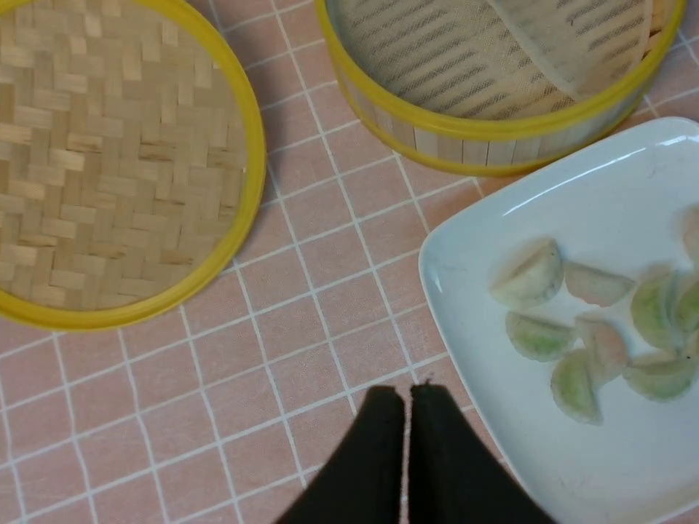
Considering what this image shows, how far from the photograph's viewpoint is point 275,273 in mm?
491

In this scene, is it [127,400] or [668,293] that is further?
[127,400]

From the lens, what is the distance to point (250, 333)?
48.1 cm

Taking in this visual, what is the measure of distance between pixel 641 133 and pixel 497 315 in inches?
6.49

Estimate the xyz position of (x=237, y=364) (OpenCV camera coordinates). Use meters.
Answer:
(-0.080, 0.074, 0.475)

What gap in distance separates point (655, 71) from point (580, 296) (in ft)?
0.607

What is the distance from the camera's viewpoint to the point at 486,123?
0.429m

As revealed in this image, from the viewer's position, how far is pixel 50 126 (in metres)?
0.511

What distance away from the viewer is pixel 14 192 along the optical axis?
506 mm

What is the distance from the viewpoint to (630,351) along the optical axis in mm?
429

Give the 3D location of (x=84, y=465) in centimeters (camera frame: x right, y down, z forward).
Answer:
(-18.4, 14.2, 47.1)

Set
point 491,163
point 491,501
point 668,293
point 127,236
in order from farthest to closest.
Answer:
point 127,236
point 491,163
point 668,293
point 491,501

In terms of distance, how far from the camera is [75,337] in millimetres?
500

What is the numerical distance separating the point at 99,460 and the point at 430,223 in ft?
0.943

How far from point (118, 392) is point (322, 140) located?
24.0cm

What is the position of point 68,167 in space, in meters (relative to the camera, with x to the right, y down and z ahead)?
(-0.210, -0.071, 0.511)

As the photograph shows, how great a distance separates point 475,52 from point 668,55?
0.151m

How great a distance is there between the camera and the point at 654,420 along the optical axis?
418mm

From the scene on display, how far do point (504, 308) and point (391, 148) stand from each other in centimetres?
15.1

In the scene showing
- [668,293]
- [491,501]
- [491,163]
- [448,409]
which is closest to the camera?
[491,501]

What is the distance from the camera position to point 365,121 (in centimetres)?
50.1

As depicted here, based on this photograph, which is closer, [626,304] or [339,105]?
[626,304]

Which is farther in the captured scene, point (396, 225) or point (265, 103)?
point (265, 103)
